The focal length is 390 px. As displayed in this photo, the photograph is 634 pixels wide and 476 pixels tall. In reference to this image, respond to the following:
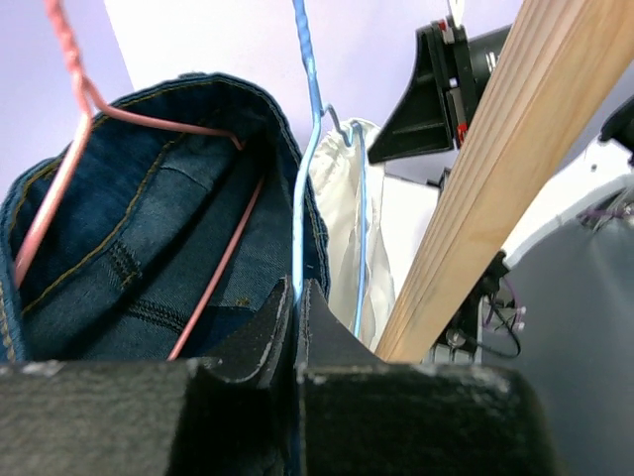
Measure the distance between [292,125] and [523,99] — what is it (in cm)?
78.7

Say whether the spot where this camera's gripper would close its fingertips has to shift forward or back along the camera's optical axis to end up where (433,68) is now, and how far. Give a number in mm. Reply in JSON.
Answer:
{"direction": "forward", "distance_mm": 159}

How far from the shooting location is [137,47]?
81.6 centimetres

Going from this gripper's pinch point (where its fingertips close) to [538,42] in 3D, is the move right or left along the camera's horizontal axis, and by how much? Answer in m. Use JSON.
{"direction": "right", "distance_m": 0.071}

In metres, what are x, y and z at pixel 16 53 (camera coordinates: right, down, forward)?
(-0.478, -0.303, 0.617)

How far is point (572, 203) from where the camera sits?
1.581 feet

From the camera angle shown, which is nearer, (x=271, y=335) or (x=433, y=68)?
(x=271, y=335)

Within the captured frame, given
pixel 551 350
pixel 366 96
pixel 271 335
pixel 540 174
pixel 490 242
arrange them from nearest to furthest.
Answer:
1. pixel 271 335
2. pixel 540 174
3. pixel 490 242
4. pixel 551 350
5. pixel 366 96

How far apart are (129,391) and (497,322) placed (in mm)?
692

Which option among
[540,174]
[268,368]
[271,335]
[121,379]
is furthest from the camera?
[540,174]

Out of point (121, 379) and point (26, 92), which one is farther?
point (26, 92)

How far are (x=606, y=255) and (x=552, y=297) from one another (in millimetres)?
176

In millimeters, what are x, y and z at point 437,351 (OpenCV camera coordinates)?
(188, 167, 596)

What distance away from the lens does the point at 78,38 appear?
726mm

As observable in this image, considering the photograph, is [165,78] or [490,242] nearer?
[490,242]

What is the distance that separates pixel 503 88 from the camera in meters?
0.14

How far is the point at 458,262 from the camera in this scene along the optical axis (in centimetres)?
16.6

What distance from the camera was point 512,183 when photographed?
0.13m

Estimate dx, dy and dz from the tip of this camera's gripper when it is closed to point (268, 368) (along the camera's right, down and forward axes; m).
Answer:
(-0.003, 0.005, -0.080)

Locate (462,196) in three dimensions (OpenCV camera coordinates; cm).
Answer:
(6.1, -1.9, 16.1)

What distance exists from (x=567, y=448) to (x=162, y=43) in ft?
3.26

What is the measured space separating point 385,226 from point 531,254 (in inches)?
11.07

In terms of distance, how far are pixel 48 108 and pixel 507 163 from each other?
820mm

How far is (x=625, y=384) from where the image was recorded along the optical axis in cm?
59.0

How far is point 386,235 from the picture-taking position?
743 millimetres

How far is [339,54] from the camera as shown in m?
0.72

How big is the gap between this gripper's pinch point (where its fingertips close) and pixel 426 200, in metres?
0.71
